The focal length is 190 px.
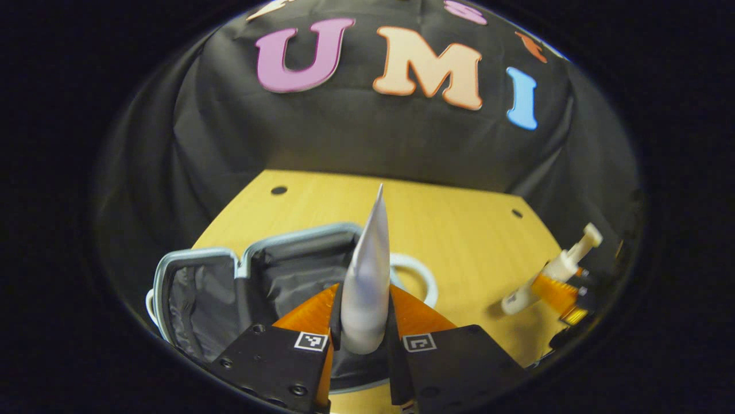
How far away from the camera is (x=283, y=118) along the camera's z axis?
0.465 m

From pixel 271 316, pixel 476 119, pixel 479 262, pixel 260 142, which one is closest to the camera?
pixel 271 316

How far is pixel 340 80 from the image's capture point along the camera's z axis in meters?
0.380

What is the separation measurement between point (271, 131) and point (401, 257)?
1.882ft

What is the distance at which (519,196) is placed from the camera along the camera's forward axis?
24.23 inches

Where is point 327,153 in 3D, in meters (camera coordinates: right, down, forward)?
(-0.134, -0.211, 0.564)

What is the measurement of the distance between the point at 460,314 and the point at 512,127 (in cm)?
67.7

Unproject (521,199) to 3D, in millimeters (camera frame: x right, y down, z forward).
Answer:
(708, -57, 628)

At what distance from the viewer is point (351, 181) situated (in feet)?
1.957

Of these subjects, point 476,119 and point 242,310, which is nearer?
point 242,310

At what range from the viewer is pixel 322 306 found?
0.098m

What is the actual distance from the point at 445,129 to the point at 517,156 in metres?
0.345

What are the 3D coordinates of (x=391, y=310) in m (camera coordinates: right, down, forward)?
(0.014, 0.068, 0.096)

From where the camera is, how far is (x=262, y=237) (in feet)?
1.186

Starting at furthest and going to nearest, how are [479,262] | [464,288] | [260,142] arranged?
1. [260,142]
2. [479,262]
3. [464,288]

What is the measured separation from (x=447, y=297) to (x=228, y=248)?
468 mm

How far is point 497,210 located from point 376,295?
0.646 metres

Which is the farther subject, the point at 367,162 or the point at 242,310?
the point at 367,162

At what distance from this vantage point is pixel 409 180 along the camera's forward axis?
61.9 cm

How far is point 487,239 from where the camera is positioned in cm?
42.1

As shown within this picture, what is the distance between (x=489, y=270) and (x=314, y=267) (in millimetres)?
376

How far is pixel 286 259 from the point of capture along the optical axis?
0.292m

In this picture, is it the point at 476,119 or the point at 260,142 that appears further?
the point at 260,142
